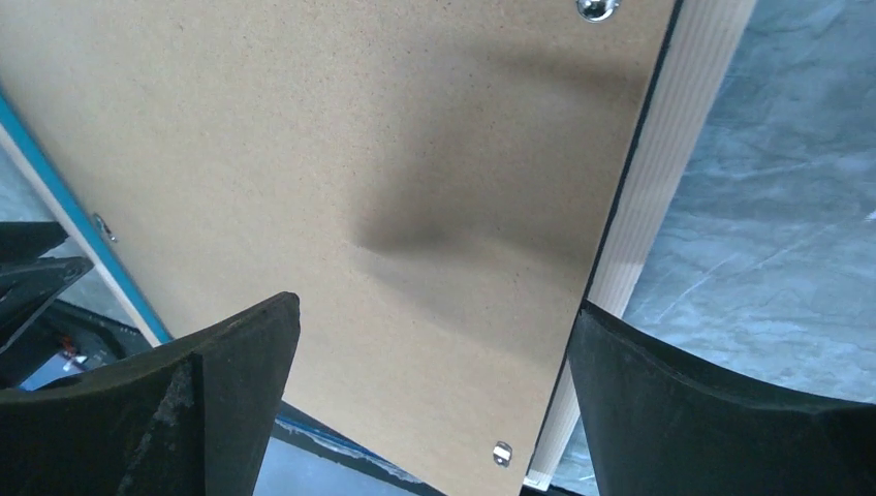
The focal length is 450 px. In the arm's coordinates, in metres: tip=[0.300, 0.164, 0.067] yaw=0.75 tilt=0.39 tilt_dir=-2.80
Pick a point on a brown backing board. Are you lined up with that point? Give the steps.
Brown backing board: pixel (356, 155)
Spot straight below the gripper: (458, 247)
Offset right in the image ~ -0.041 m
Offset up in the image ~ 0.030 m
Image right, in the arm's axes = (cos(yaw), sin(yaw)) = (cos(0.75), sin(0.75)) = (0.732, 0.682)
Image up, in the arm's axes = (-sin(yaw), cos(yaw)) = (-0.682, 0.732)
Move = offset right * image right + offset up * image up = -0.041 * (0.732, 0.682) + 0.030 * (-0.682, 0.732) = (-0.050, -0.006) m
Goal = tip + move = (0.300, 0.164) + (-0.050, -0.006) = (0.250, 0.158) m
Length of the move = sqrt((-0.050)**2 + (-0.006)**2) = 0.050 m
Lined up (within 0.02 m)? 0.050 >= 0.02, so no
